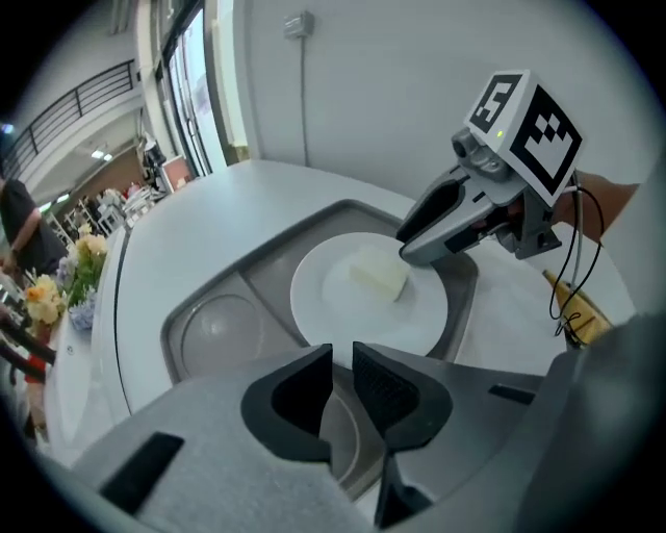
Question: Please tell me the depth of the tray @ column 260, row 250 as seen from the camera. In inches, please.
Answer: About 6.9 inches from the camera.

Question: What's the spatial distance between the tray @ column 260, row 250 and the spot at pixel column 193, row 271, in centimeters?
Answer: The distance is about 13.2 centimeters.

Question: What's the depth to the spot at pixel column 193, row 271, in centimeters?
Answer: Roughly 19.2 centimeters from the viewpoint.

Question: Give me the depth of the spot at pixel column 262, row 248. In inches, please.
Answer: 7.0 inches from the camera.

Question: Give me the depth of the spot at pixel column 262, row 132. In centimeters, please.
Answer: 56.4 centimeters or so.

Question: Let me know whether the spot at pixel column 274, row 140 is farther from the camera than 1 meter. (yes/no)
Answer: No

